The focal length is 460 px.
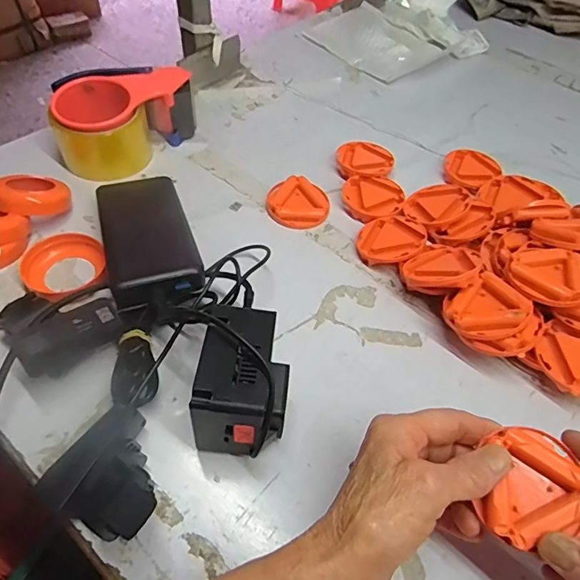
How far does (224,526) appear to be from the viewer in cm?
29.2

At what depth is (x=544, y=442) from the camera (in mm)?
266

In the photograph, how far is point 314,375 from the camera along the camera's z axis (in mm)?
365

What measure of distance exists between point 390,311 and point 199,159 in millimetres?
278

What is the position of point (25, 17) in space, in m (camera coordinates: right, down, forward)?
(-1.307, -1.345, 2.282)

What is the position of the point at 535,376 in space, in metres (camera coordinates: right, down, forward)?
(0.202, 0.071, 0.380)

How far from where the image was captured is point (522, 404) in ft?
1.177

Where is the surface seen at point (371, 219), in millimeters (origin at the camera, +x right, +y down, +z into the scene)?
(82, -71, 467)

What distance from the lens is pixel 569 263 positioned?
0.376 m

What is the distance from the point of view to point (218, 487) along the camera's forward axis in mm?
306

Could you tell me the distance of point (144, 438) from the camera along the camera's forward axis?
1.045 feet

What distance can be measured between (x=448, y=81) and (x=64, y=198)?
54.7 cm

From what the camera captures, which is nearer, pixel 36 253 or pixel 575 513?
pixel 575 513

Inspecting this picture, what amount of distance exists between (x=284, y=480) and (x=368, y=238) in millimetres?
236

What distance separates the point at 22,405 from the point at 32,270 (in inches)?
4.85

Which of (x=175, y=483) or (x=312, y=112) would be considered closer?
(x=175, y=483)

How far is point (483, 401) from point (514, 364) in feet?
0.171

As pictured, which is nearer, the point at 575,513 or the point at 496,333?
the point at 575,513

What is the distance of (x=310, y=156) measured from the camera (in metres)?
0.539

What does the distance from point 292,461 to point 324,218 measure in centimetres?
24.5

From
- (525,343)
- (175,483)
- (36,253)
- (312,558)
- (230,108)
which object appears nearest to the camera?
(312,558)

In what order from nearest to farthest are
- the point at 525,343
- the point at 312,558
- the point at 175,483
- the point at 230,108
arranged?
the point at 312,558
the point at 175,483
the point at 525,343
the point at 230,108

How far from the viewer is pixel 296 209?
0.465m
